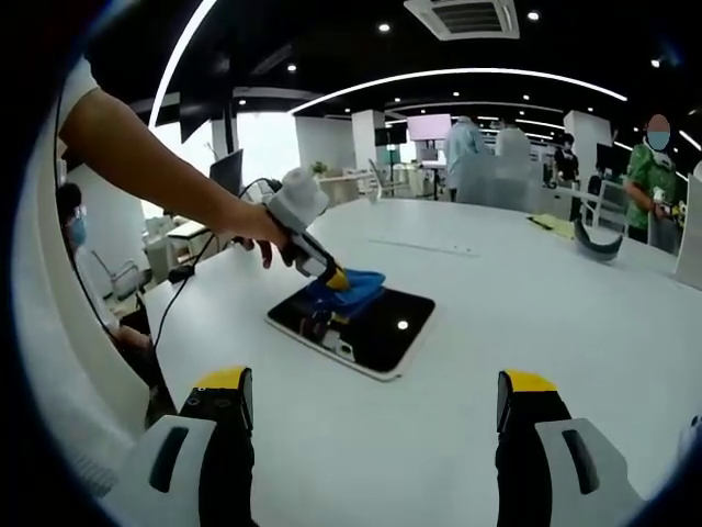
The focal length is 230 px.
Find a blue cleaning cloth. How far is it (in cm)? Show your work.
Position in the image: (347, 302)
Edges: (314, 306), (383, 280)
Size in pixels = sqrt((383 - 314)^2 + (306 - 280)^2) = 74 px
Physical size: about 11.9 cm
Depth = focal length * physical size / size in pixels = 230 * 11.9 / 74 = 37.0 cm
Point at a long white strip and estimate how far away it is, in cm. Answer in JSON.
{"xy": [524, 121], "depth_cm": 427.7}
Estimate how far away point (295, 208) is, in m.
0.284
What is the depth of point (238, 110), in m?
3.470
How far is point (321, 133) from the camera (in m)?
5.277
